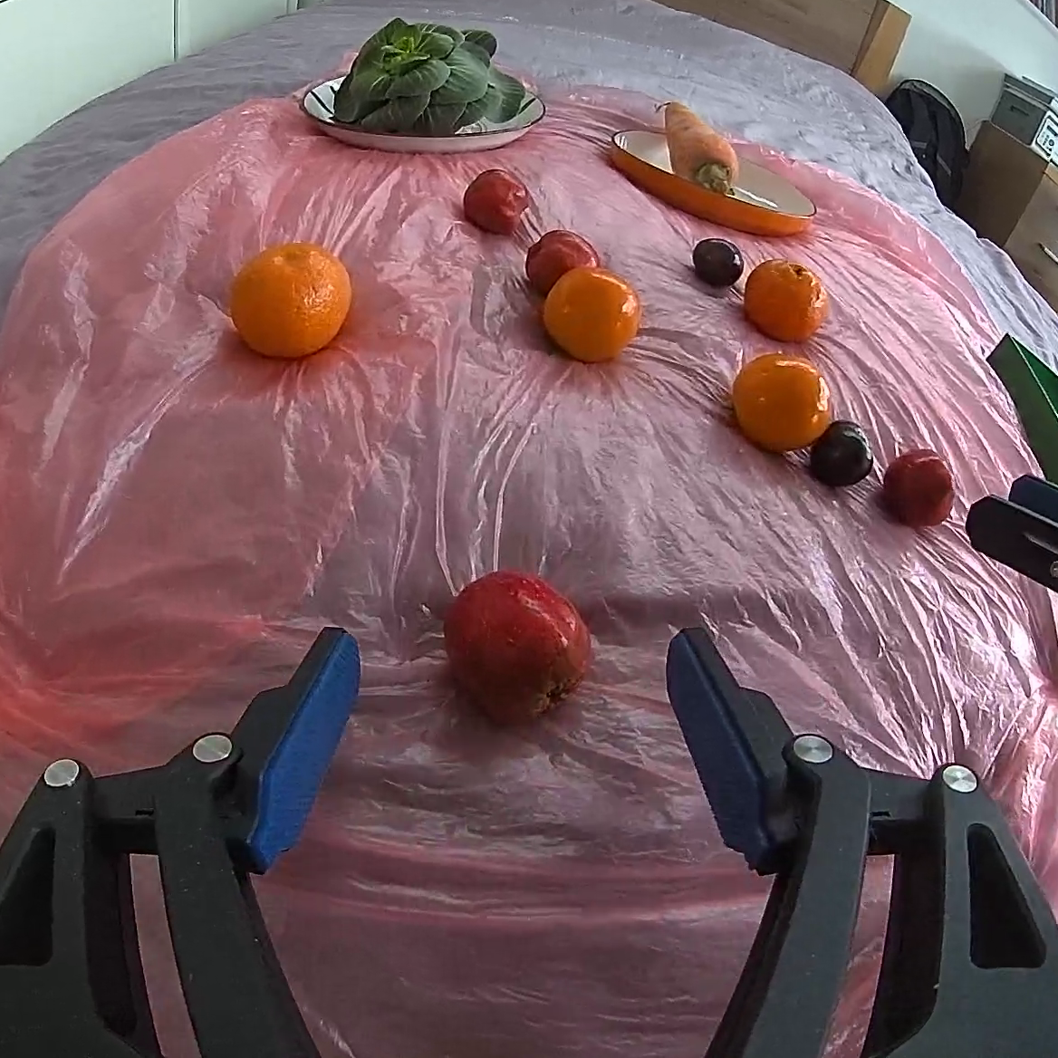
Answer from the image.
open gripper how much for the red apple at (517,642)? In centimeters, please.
Something like 3.4 centimetres.
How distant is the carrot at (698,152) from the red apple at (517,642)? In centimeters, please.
The distance is about 36.0 centimetres.
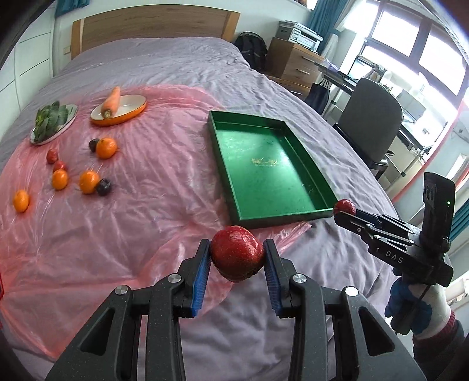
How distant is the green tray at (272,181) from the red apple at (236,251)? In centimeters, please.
The distance is about 26.6 centimetres.
